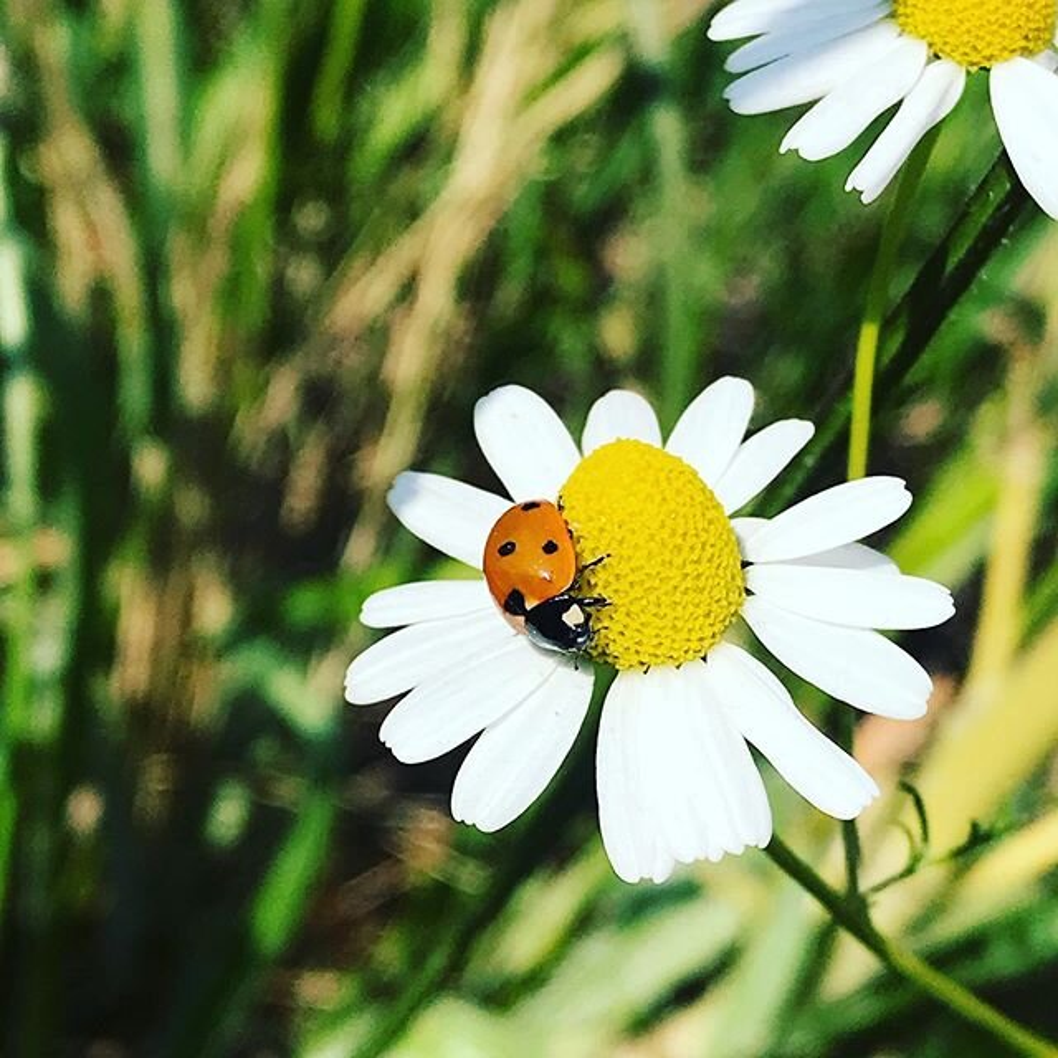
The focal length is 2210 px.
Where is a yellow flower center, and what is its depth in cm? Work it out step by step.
Position in the image: (652, 556)
Opposite edges: (617, 442), (683, 662)
Apparent span = √((683 − 617)² + (662 − 442)²) = 230 px
Actual span ≈ 1.0 cm
Distance = focal length × actual span ÷ apparent span = 2210 × 1.0 ÷ 230 = 9.6 cm
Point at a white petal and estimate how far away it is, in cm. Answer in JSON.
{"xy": [627, 784], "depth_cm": 9.5}
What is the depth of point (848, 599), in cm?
9.8
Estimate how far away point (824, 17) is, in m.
0.101
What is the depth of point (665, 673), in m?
0.100
